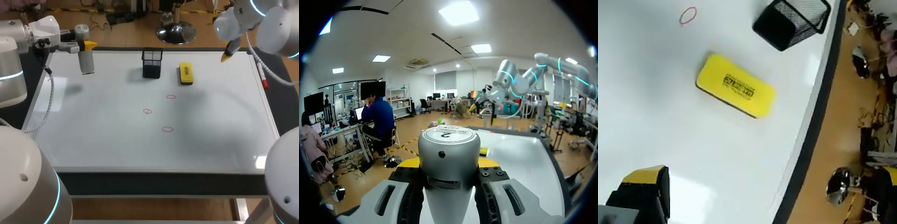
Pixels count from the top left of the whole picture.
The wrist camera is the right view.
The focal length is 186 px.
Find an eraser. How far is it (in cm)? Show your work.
Location: (736, 84)
Edge pixels: (702, 67), (773, 106)
Size in pixels = √((773 - 702)² + (106 - 67)²) = 81 px
Real size ≈ 11.4 cm
Distance = focal length × real size / size in pixels = 186 × 11.4 / 81 = 26.2 cm
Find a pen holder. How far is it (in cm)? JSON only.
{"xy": [793, 12], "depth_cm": 23.1}
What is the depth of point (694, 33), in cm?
24.8
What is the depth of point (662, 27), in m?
0.223
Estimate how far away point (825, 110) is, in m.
0.372
